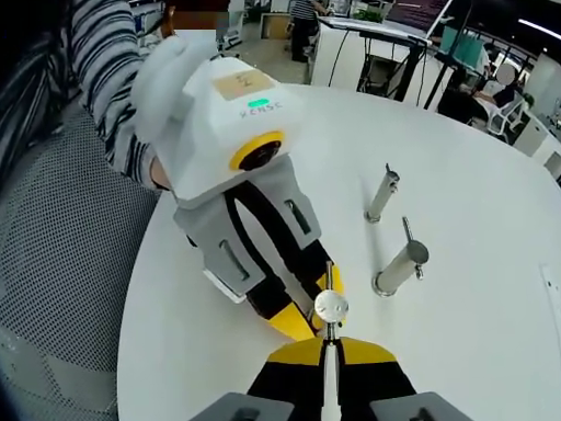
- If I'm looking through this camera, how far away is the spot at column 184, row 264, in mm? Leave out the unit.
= 200
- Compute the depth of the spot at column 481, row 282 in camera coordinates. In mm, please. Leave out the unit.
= 184
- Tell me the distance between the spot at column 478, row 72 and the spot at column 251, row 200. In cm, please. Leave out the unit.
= 190.0
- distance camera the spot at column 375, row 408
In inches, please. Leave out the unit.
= 1.7
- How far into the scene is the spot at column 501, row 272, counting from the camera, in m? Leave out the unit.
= 0.189
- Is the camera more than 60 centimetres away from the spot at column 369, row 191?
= no
